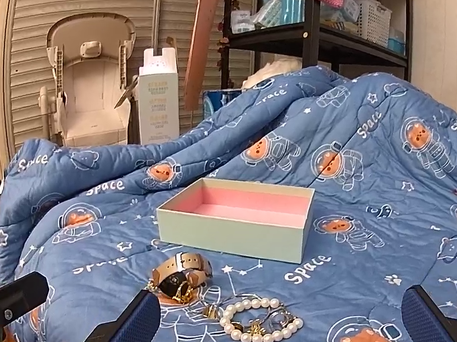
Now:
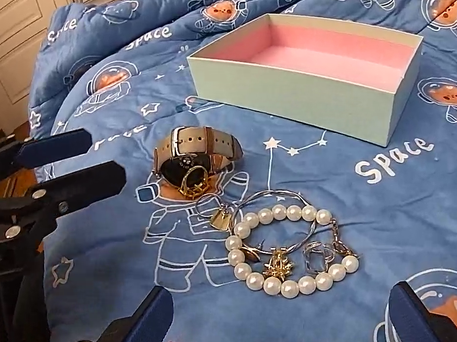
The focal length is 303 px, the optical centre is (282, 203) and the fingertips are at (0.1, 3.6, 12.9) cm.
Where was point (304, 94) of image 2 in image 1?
[241, 236]
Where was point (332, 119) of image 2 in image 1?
[263, 250]
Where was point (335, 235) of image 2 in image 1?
[284, 311]
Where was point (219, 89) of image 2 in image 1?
[178, 234]
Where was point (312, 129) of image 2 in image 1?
[250, 259]
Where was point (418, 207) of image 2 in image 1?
[329, 290]
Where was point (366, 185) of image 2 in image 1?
[294, 285]
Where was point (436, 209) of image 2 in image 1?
[340, 290]
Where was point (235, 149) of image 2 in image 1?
[210, 269]
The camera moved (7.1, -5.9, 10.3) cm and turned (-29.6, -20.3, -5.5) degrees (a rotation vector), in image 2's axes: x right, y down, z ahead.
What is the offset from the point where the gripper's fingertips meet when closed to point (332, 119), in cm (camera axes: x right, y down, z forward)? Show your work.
Match in image 1: (263, 250)
Lens distortion: small
Corrected for the turn = (263, 250) rotated by (29.6, 20.3, 5.5) degrees = (381, 88)
Parallax in x = 381 - 332 = 49 px
Pixels from centre = 381 - 282 = 99 px
Depth = (focal length * move right - pixels from centre * move ahead) / parallax = (303 * 7.1 - 99 * 10.3) / 49 = (2151.3 - 1019.7) / 49 = 1131.6 / 49 = 23.1 cm
Right of the camera: about 4.0 cm
Down from the camera: about -6.7 cm
From the fingertips = (right, down, depth) - fingertips = (4.0, -6.7, 23.1) - (0.1, 3.6, 12.9) = (3.9, -10.3, 10.2) cm
Between the fingers? no
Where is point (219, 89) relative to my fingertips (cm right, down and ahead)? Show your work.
Match in image 1: (178, 234)
Lens distortion: small
Corrected for the turn = (178, 234) rotated by (29.6, 20.3, 5.5) degrees = (293, 65)
Parallax in x = 293 - 219 = 74 px
Pixels from centre = 293 - 282 = 11 px
Depth = (focal length * move right - pixels from centre * move ahead) / parallax = (303 * 7.1 - 11 * 10.3) / 74 = (2151.3 - 113.3) / 74 = 2038 / 74 = 27.5 cm
Right of the camera: about -6.1 cm
Down from the camera: about -11.1 cm
From the fingertips = (right, down, depth) - fingertips = (-6.1, -11.1, 27.5) - (0.1, 3.6, 12.9) = (-6.2, -14.7, 14.6) cm
Between the fingers? no
